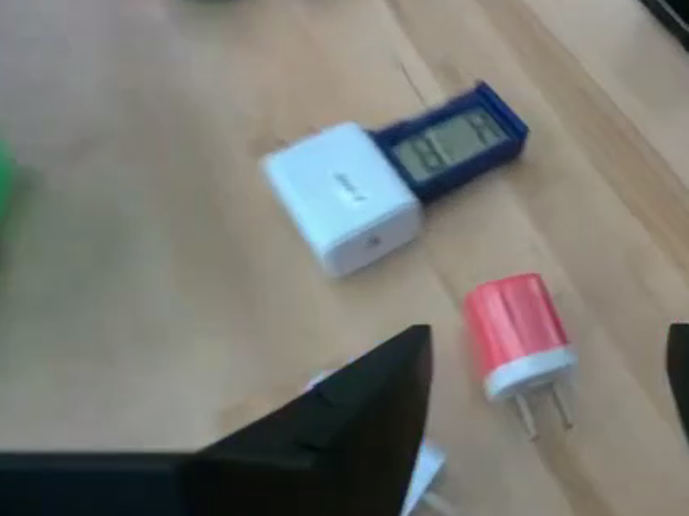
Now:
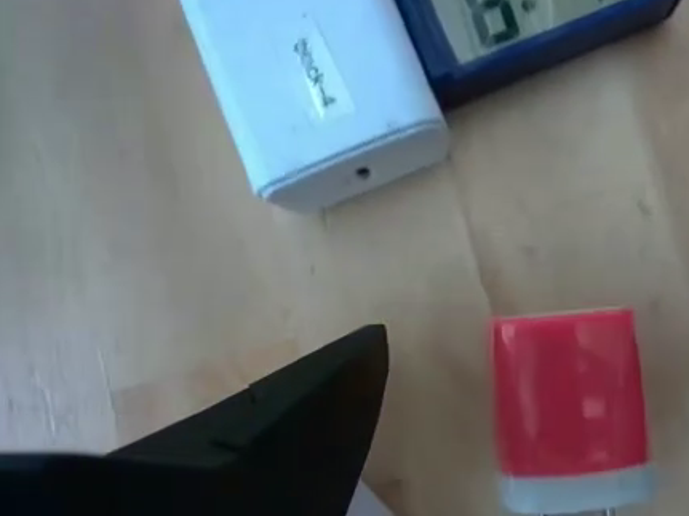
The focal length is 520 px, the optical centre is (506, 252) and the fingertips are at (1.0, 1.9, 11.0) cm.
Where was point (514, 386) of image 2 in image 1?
[486, 312]
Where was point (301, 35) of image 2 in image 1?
[339, 172]
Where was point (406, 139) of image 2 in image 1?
[403, 213]
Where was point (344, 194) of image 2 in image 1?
[366, 259]
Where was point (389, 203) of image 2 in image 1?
[388, 268]
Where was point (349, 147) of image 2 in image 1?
[375, 218]
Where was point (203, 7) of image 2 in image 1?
[281, 165]
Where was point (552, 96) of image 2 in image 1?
[471, 201]
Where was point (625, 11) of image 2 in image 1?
[498, 149]
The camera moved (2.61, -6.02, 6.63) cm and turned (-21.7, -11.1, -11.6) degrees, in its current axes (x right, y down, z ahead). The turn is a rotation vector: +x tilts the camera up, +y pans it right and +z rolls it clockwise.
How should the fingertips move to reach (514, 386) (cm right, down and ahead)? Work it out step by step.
In image 1: (486, 312)
Lens distortion: small
With the camera's turn undone = (486, 312) rotated by (21.7, 11.1, 11.6) degrees = (597, 117)
Parallax in y = 117 - 386 = -269 px
Pixels from centre = 117 - 252 = -135 px
Depth = (focal length * move down - pixels from centre * move ahead) / parallax = (520 * (-6.02) - (-135) * 6.63) / (-269) = (-3130.4 - (-895.05)) / (-269) = -2235.35 / (-269) = 8.3 cm
Right of the camera = (x - centre x) * depth / focal length = (514 - 506) * 8.3 / 520 = 0.1 cm
Down from the camera = (y - centre y) * depth / focal length = (386 - 252) * 8.3 / 520 = 2.1 cm
Offset = (right, down, depth) - fingertips = (0.1, 2.1, 8.3) - (1.0, 1.9, 11.0) = (-0.9, 0.2, -2.7) cm
Would the fingertips close on that exact spot? maybe
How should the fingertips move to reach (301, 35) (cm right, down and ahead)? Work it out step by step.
In image 1: (339, 172)
Lens distortion: small
With the camera's turn undone = (339, 172) rotated by (21.7, 11.1, 11.6) degrees = (471, -71)
Parallax in x = 471 - 301 = 170 px
Pixels from centre = 471 - 506 = -35 px
Depth = (focal length * move right - pixels from centre * move ahead) / parallax = (520 * 2.61 - (-35) * 6.63) / 170 = (1357.2 - (-232.05)) / 170 = 1589.25 / 170 = 9.3 cm
Right of the camera = (x - centre x) * depth / focal length = (301 - 506) * 9.3 / 520 = -3.7 cm
Down from the camera = (y - centre y) * depth / focal length = (35 - 252) * 9.3 / 520 = -3.9 cm
Offset = (right, down, depth) - fingertips = (-3.7, -3.9, 9.3) - (1.0, 1.9, 11.0) = (-4.7, -5.8, -1.7) cm
Would the fingertips close on that exact spot? no
